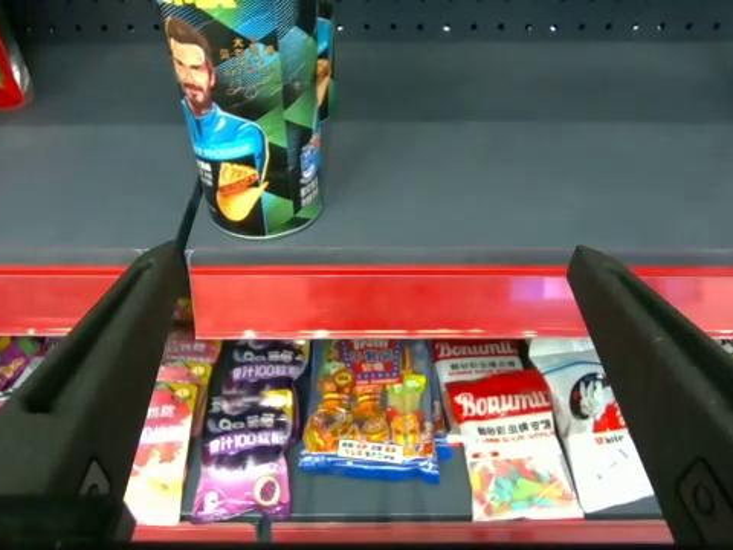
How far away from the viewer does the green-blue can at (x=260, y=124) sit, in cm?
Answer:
Approximately 23 cm.
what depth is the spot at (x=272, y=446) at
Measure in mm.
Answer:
Approximately 609 mm.
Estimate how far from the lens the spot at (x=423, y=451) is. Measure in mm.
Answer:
Approximately 610 mm.
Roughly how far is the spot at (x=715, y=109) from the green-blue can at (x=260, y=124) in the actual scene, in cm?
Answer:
Approximately 36 cm.
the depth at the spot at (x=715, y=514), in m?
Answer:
Approximately 0.08 m.
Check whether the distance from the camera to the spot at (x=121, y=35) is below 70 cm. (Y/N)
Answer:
Y.
